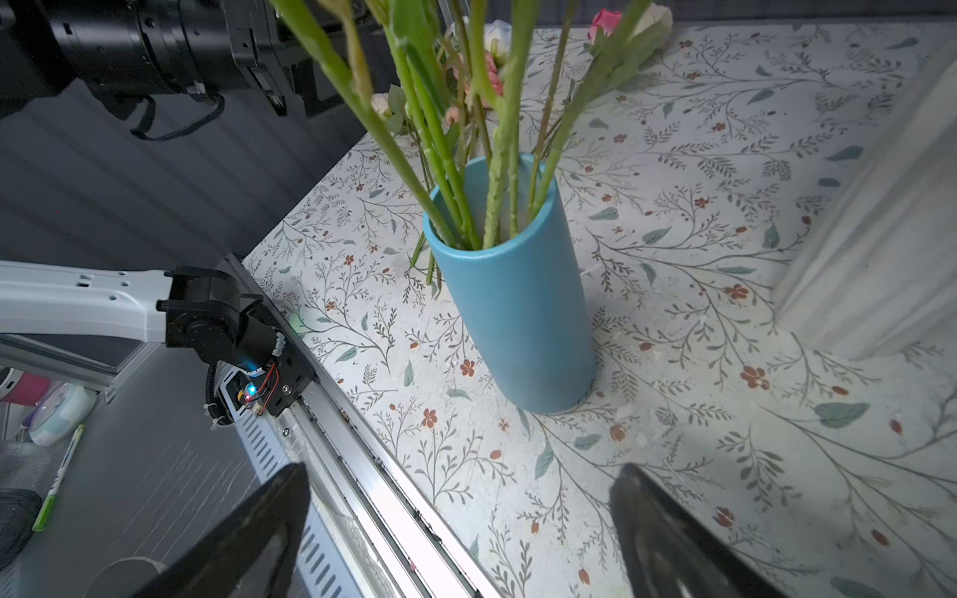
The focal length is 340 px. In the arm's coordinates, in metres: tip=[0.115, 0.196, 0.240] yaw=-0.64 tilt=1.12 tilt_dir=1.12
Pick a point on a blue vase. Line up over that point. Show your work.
Blue vase: at (516, 291)
Going straight down, the gripper lands at: (561, 522)
Gap right in the picture: about 0.015 m (measured parallel to the ground, though from here the point appears left of the landing spot)
Gap up in the picture: about 0.085 m
Picture right, in the arm's axes = (cos(yaw), sin(yaw)) = (cos(-0.64), sin(-0.64)) = (0.802, -0.597)
Picture up, in the arm's axes = (-sin(yaw), cos(yaw)) = (0.597, 0.802)
Move = gap right * picture right + gap up * picture up = 0.015 * (0.802, -0.597) + 0.085 * (0.597, 0.802) = (0.063, 0.059) m
Target = tip + move = (0.115, 0.196) + (0.063, 0.059) = (0.178, 0.255) m
Distance to move = sqrt(0.063^2 + 0.059^2) = 0.086 m
Lined up to begin with (within 0.02 m)? 0.086 >= 0.02, so no
